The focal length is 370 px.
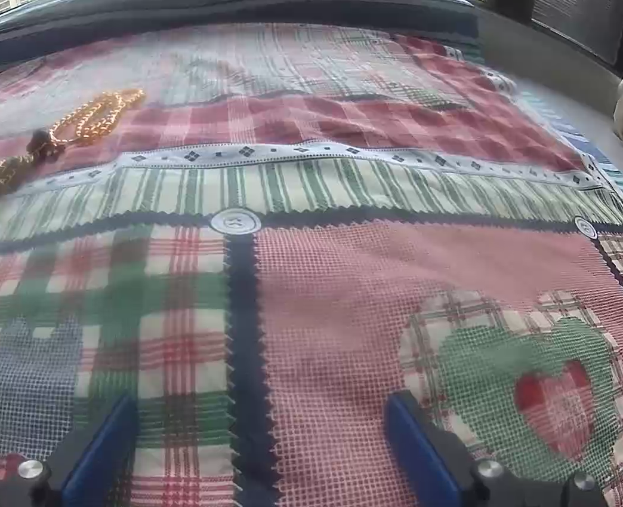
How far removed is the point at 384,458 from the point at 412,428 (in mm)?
19

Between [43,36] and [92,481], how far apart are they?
707mm

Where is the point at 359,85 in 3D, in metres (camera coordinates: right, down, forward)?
(0.051, -0.166, 0.336)

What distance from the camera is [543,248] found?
0.622 feet

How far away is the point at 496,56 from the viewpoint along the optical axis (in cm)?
62.1

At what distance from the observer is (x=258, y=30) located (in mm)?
494

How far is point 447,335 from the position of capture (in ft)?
0.44

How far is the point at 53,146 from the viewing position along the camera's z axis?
0.21m

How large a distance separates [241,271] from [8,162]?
209 millimetres

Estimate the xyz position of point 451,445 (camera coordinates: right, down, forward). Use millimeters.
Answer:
(37, 47, 79)

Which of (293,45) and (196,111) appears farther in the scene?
(293,45)

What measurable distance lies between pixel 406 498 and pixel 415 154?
21.4 centimetres

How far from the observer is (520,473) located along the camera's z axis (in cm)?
9.5

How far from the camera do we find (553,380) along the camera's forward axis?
12.3 centimetres

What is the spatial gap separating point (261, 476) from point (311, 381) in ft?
0.12

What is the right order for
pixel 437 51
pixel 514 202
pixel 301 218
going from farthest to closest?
pixel 437 51 > pixel 514 202 > pixel 301 218

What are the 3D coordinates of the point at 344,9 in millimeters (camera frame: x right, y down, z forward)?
(71, -423, 535)

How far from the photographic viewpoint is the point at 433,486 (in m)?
0.07

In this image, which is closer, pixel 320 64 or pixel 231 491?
pixel 231 491

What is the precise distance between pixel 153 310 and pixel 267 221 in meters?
0.07

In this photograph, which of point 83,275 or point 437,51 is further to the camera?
point 437,51

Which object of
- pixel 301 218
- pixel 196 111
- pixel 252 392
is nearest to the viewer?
pixel 252 392

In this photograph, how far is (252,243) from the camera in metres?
0.16
